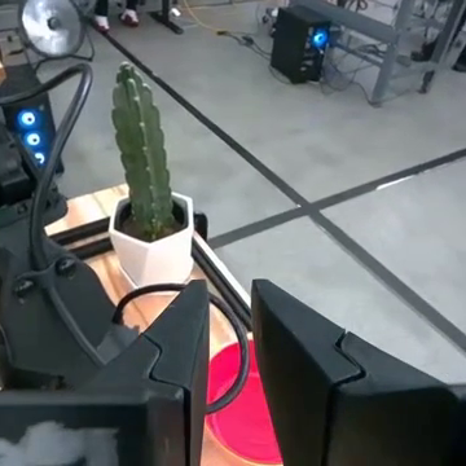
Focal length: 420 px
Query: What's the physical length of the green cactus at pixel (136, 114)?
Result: 26.2 cm
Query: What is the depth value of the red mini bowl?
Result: 40.8 cm
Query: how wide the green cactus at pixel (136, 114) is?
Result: 6.1 cm
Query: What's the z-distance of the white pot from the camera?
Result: 66.2 cm
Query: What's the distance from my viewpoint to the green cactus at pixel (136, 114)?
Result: 55.8 cm
